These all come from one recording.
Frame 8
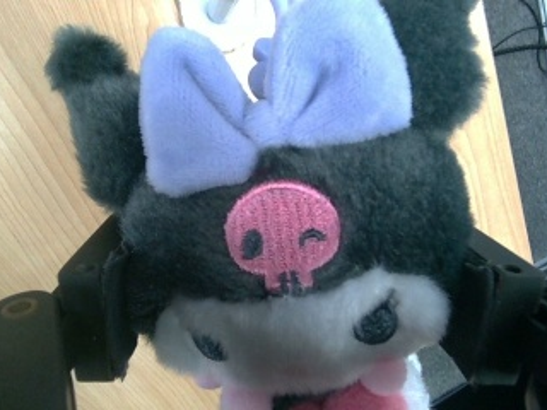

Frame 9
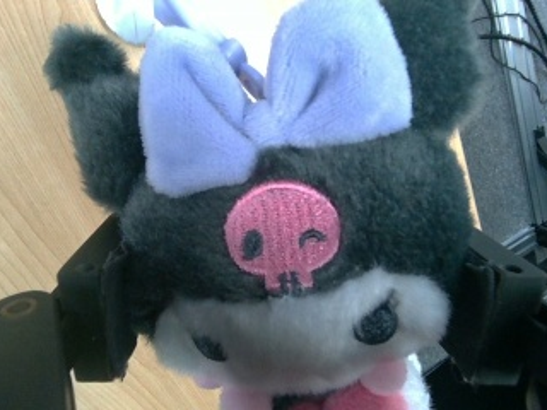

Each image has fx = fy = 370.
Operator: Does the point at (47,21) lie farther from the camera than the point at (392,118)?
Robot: yes
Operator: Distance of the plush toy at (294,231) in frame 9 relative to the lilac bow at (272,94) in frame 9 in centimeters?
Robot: 2.4cm
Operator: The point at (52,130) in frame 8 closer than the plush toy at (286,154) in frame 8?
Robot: no
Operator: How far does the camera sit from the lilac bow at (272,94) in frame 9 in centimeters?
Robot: 6.3cm
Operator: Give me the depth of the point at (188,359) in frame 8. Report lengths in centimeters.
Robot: 7.5cm
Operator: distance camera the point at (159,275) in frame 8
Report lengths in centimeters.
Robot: 7.1cm
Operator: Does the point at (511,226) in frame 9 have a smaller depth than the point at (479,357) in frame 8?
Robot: no
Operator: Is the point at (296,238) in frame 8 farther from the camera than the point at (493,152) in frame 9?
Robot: no
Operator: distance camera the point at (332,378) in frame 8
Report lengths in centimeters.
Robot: 7.2cm
